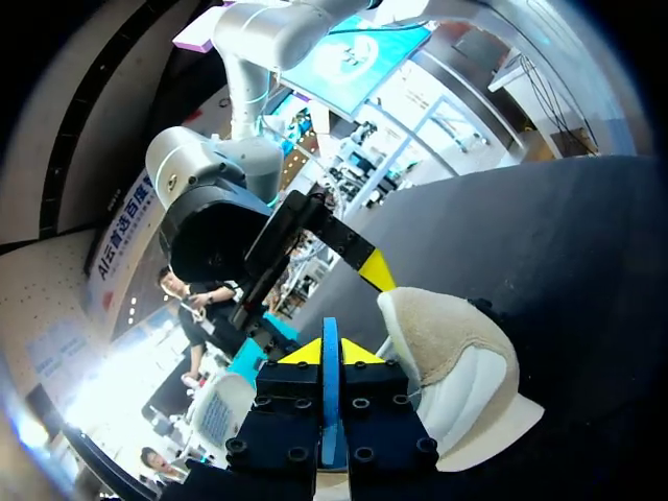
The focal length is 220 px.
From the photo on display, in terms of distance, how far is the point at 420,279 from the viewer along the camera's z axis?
1.024ft

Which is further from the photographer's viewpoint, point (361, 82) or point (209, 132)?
point (209, 132)

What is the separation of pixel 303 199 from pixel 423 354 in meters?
0.126

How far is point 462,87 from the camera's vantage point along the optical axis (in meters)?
1.114

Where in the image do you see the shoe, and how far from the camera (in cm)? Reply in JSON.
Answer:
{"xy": [464, 371], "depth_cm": 7.1}

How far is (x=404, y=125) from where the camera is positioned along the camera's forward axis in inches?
49.19

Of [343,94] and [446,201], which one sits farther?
[343,94]

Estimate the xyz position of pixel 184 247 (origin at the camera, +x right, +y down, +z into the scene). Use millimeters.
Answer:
(-92, -5, 115)

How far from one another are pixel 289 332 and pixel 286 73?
1.603m

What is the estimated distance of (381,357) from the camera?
0.414ft

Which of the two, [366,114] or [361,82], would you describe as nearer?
[361,82]

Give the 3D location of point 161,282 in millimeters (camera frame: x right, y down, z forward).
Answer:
(-1395, 218, 1398)

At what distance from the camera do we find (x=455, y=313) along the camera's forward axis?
0.082m

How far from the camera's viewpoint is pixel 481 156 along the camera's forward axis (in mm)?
1816

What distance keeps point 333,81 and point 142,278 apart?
24.325 ft

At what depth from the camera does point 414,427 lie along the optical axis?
1.98 inches

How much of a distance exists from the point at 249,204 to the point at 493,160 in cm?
230.3

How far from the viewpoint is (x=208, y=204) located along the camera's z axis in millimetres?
115
